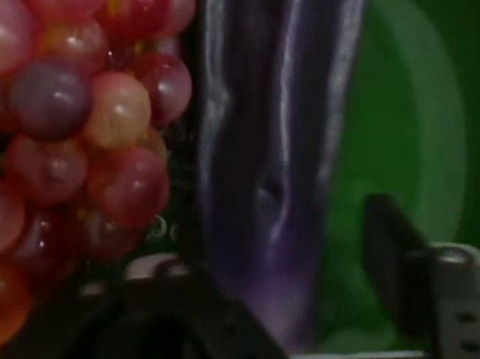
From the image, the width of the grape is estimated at 1.9 cm.
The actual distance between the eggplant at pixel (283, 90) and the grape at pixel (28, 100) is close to 6.3 cm.
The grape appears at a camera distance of 17.1 cm.
